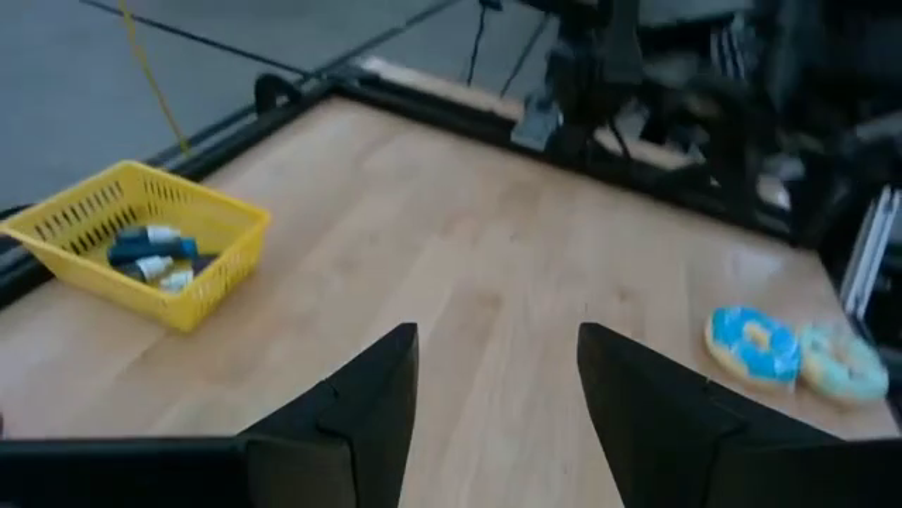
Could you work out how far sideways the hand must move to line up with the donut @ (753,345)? 26.1 centimeters to the right
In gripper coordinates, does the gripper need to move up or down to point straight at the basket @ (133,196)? down
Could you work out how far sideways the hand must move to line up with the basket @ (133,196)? 30.3 centimeters to the left
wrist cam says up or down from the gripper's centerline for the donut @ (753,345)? down
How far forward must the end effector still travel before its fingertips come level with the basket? 30.7 centimeters
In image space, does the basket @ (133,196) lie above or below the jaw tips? above
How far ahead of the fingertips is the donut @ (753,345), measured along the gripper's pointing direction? 26.5 centimeters
